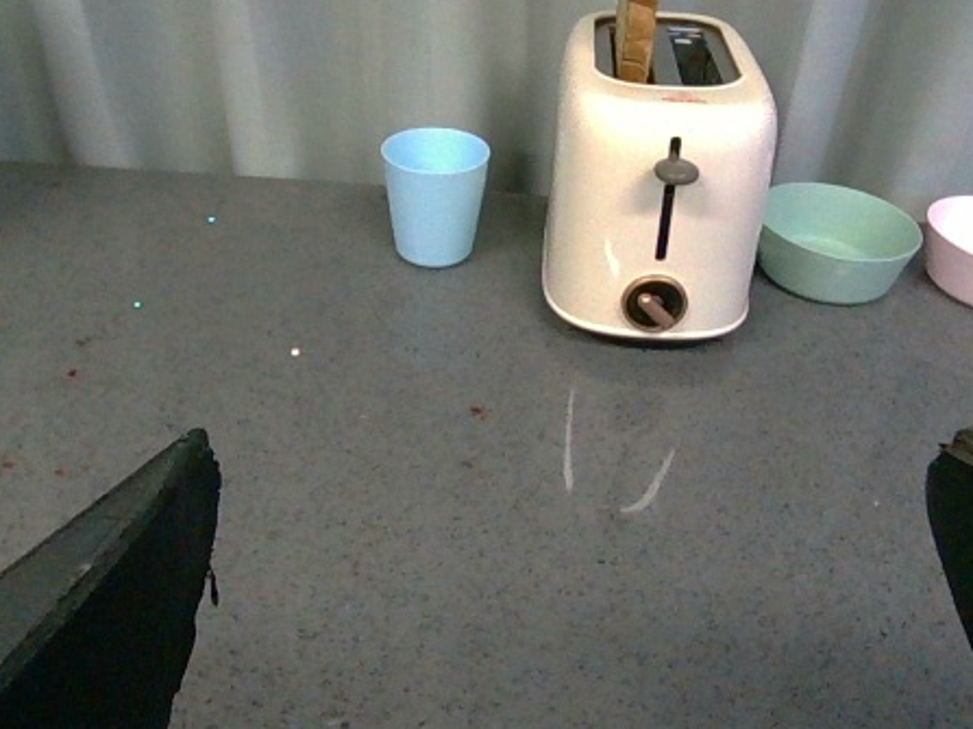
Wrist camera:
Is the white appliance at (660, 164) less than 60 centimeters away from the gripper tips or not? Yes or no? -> yes
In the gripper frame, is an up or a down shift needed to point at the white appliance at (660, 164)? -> down
